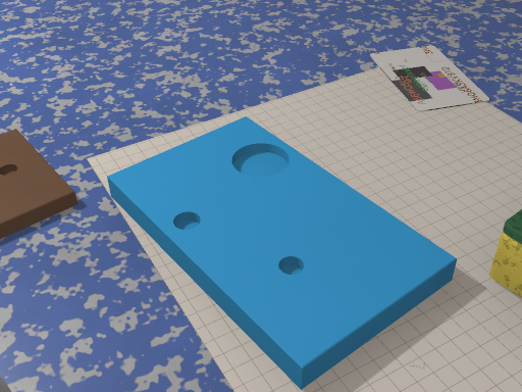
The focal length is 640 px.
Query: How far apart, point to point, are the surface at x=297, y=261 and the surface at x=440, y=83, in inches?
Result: 9
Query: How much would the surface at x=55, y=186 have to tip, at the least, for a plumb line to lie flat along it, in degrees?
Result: 90
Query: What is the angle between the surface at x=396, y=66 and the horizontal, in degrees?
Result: 0
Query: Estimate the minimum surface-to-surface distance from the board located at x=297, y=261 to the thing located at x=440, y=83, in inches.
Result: 4
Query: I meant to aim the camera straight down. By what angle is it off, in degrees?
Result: 51
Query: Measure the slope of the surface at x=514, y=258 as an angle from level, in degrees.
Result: 90
